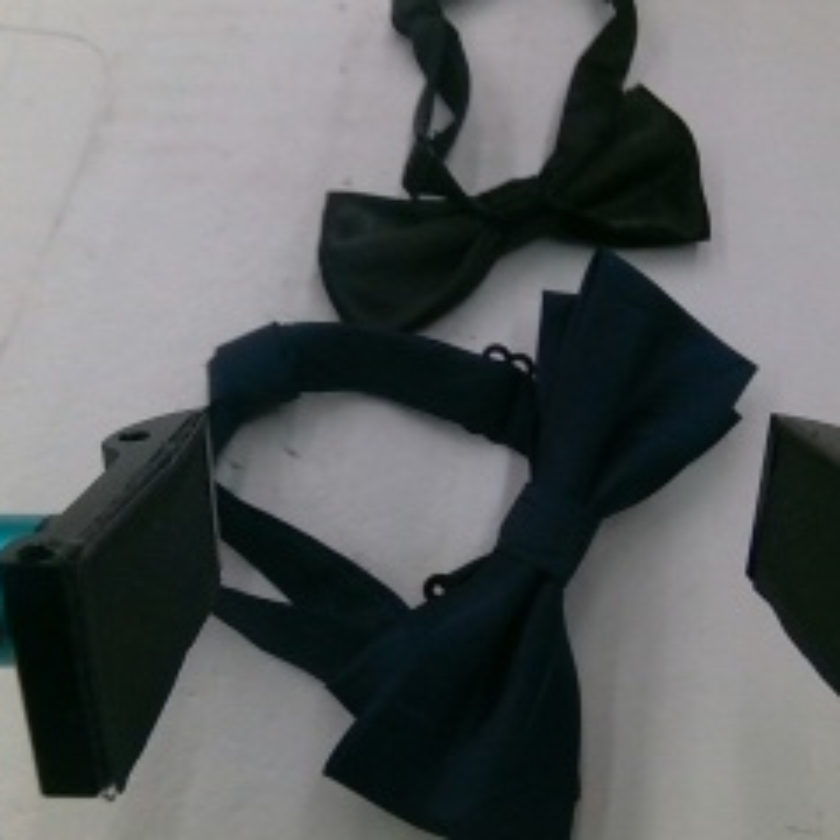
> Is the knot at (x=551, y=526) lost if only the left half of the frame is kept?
Yes
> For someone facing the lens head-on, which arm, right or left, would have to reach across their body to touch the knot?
Right
